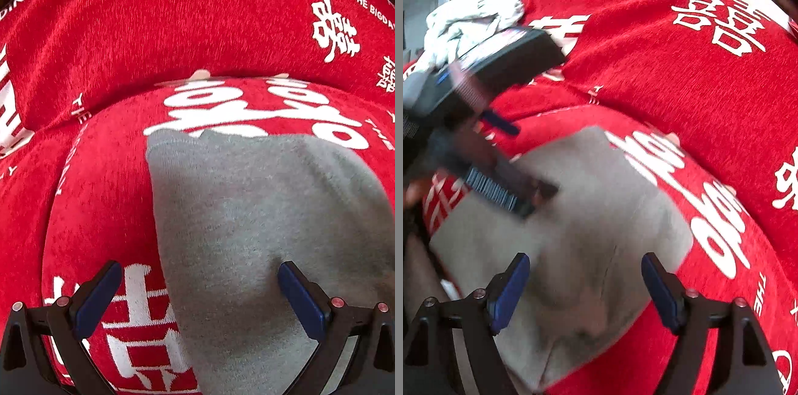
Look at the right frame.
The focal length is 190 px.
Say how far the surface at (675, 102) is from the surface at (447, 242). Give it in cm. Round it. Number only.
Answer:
48
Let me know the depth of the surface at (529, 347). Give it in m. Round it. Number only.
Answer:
0.10
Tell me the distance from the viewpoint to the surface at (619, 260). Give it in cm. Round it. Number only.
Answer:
16
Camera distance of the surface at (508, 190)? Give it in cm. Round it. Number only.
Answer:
10
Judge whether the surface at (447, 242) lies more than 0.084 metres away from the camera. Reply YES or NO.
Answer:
YES
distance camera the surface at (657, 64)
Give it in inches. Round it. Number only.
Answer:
14
